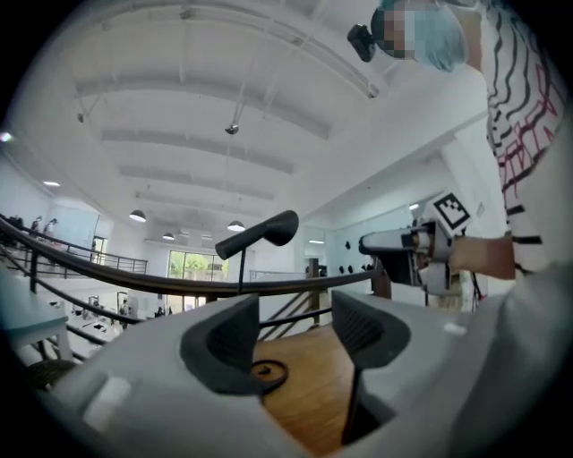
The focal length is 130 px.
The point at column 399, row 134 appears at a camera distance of 4.1 feet.
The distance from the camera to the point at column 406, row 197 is 8.4 feet.
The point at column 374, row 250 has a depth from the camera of 0.6 feet.
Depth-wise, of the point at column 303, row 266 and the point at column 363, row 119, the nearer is the point at column 363, row 119.
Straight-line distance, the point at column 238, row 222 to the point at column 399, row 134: 13.4 feet.
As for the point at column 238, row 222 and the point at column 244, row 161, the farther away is the point at column 238, row 222.
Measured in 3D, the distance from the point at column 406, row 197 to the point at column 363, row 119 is 6.7 feet.
